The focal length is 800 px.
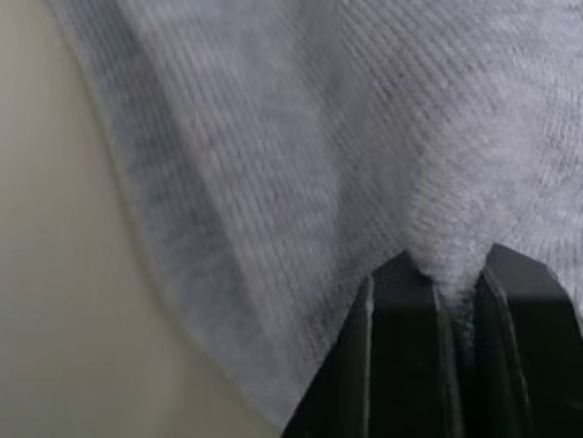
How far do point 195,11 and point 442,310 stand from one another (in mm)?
66

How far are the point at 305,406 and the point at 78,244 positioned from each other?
6.8 centimetres

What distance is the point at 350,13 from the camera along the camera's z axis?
10.7 cm

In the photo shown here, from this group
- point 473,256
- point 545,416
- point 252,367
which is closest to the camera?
point 545,416

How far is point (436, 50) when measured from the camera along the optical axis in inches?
3.81

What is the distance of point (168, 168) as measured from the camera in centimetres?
12.2

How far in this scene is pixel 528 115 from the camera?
0.316ft

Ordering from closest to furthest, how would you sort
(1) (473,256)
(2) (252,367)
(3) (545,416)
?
(3) (545,416)
(1) (473,256)
(2) (252,367)

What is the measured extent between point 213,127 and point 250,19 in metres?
0.02

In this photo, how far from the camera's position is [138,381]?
0.12 m

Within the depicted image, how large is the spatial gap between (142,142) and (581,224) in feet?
0.22

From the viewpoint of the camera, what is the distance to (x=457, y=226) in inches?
3.38

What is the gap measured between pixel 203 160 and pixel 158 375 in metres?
0.03

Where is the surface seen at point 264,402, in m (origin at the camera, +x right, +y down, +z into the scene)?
(-0.003, 0.025, 0.112)

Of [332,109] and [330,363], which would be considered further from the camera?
[332,109]

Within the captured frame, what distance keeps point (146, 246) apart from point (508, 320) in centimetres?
6.6

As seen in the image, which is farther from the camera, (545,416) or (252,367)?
(252,367)

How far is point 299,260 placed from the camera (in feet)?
0.36

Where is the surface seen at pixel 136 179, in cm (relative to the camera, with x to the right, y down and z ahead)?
(-2.3, -0.6, 12.4)

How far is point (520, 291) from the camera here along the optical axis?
74 mm

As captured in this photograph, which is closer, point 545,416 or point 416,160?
point 545,416

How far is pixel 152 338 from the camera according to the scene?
121 mm

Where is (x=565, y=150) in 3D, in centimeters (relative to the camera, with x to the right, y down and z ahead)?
(3.5, -0.9, 10.0)
